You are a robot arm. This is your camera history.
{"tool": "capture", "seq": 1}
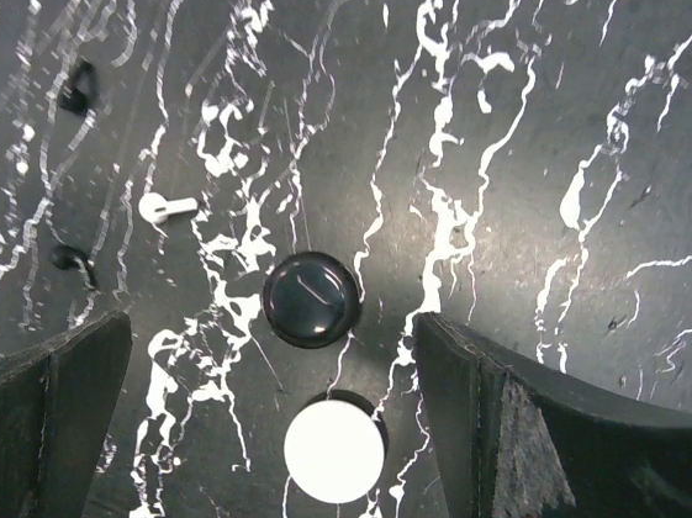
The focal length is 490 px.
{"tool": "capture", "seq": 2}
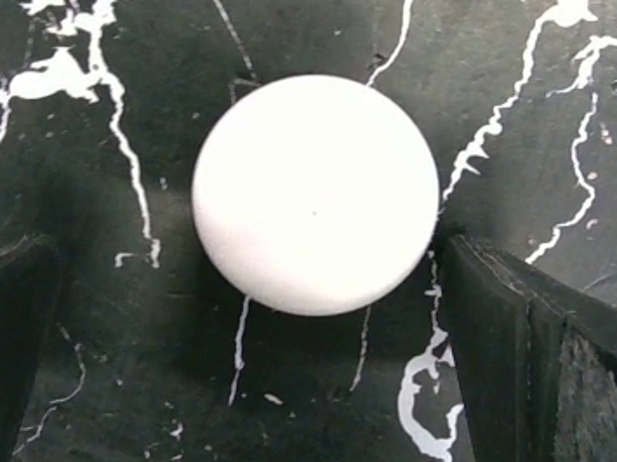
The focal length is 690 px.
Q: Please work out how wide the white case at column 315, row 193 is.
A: 4.8 cm
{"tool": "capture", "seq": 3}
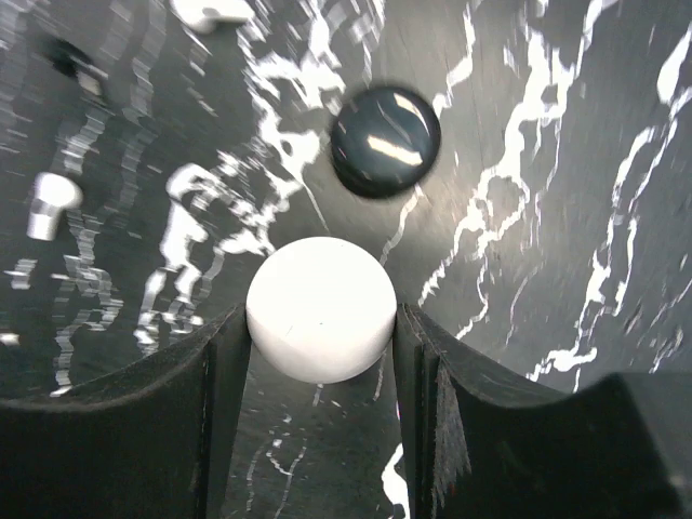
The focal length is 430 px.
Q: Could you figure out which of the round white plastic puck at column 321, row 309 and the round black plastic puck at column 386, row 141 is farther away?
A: the round black plastic puck
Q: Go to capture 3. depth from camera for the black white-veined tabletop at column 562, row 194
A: 19.7 cm
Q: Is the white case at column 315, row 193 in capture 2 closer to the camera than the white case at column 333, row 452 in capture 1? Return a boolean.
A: true
